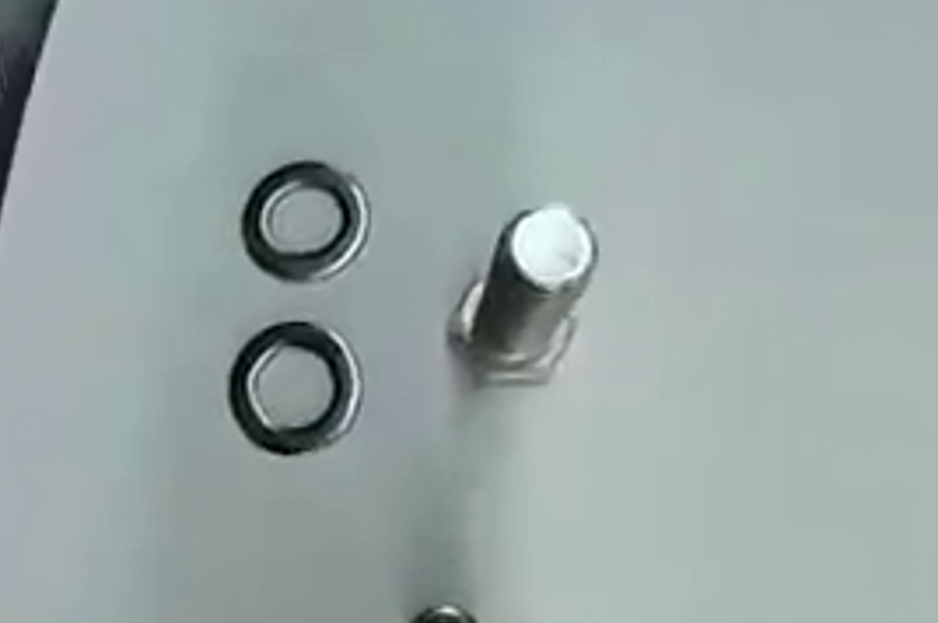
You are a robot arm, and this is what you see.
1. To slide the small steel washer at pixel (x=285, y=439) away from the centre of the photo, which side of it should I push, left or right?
right
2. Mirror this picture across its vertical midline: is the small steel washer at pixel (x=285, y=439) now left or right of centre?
right
